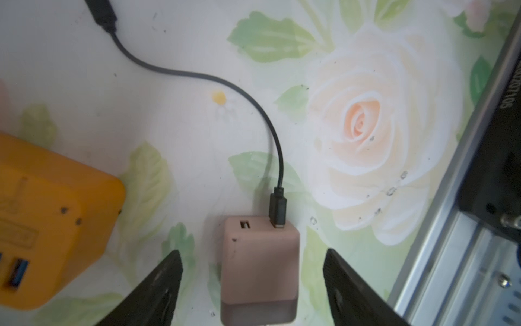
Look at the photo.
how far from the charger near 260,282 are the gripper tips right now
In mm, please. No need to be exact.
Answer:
9
